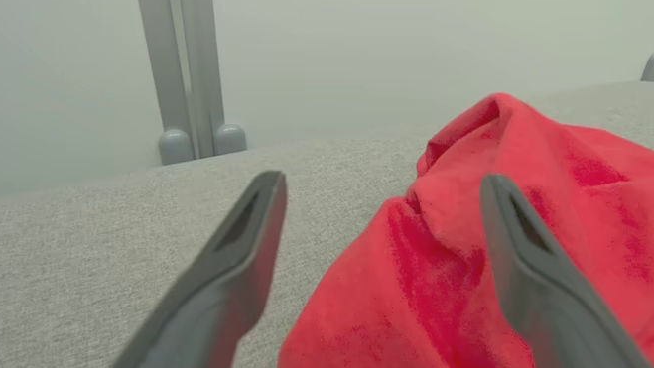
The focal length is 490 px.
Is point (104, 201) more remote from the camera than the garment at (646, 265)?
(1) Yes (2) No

1

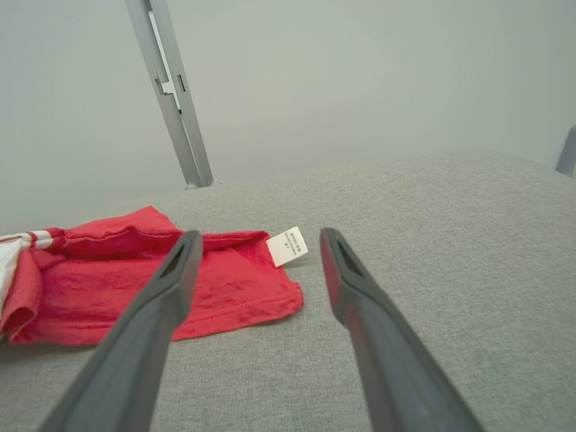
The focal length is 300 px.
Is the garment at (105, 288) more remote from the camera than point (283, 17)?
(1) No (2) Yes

1

